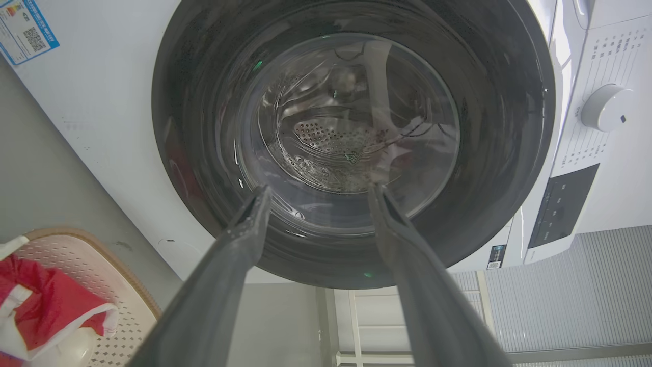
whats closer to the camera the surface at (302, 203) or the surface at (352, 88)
the surface at (352, 88)
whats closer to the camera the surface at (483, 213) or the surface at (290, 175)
the surface at (483, 213)
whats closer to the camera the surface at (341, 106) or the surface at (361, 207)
the surface at (341, 106)
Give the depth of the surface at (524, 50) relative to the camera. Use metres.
0.242 m
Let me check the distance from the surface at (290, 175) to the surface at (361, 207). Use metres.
0.138 m
